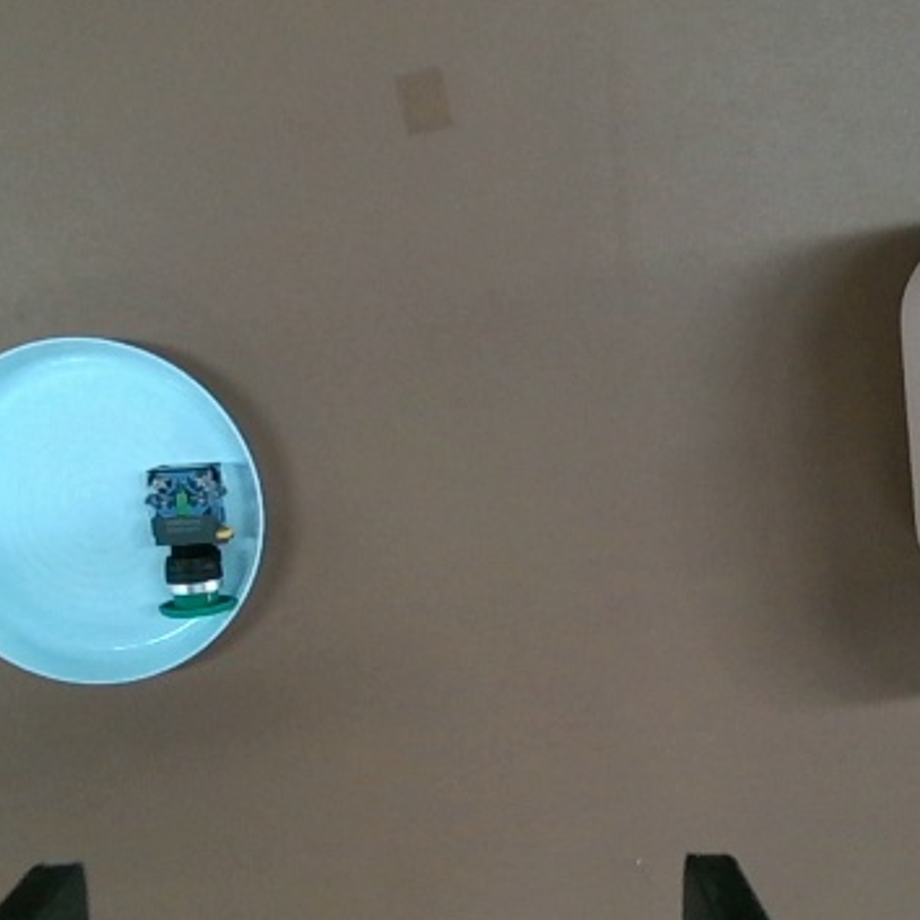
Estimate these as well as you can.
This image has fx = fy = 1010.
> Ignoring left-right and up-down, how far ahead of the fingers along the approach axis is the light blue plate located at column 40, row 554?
0.38 m
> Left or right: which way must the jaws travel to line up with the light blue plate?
left
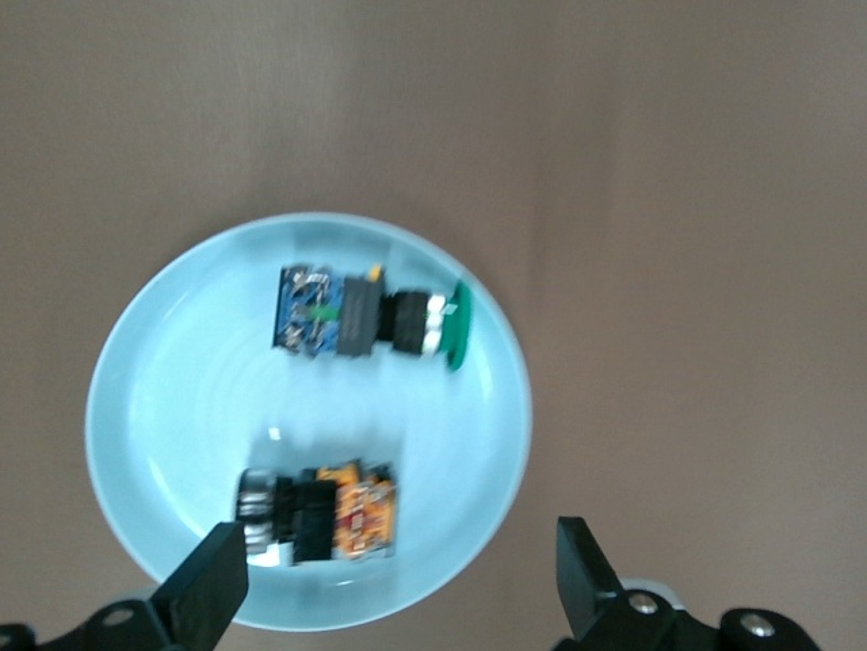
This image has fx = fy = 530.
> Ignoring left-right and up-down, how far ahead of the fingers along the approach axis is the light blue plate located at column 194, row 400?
0.07 m
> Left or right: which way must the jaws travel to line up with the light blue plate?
left
